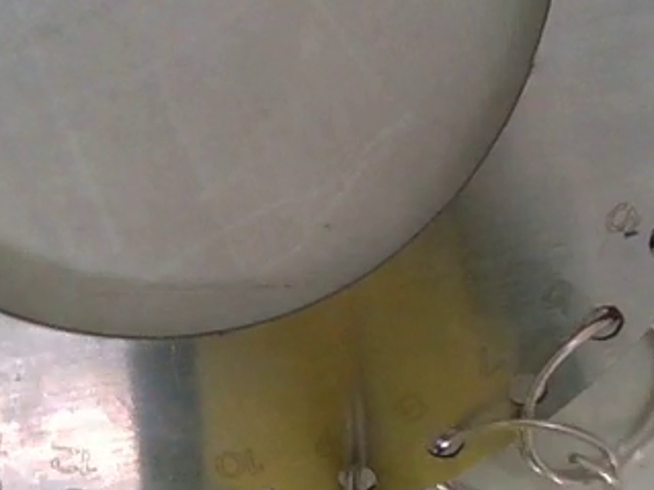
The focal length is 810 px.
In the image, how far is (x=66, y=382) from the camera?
0.319 ft

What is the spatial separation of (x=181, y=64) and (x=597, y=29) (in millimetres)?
44

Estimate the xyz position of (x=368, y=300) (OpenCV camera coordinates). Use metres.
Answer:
(0.005, 0.006, 0.094)

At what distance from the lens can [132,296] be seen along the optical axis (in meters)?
0.097

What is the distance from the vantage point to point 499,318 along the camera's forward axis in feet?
0.307

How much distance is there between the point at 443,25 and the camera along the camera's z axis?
0.283 feet

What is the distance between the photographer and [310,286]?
0.314 feet

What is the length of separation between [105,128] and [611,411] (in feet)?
0.230

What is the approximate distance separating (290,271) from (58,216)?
2.7 centimetres

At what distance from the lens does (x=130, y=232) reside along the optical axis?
0.310 ft

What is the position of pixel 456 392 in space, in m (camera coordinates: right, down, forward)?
(0.016, 0.018, 0.097)

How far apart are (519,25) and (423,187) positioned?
2.0 centimetres

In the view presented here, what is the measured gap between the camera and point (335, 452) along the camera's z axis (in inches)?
3.90

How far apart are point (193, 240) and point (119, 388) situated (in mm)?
20

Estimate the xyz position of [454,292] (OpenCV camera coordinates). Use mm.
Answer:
(15, 5, 93)

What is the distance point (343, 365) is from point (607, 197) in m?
0.036

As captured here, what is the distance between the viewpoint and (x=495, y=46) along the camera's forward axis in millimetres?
87

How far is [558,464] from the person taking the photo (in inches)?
4.05
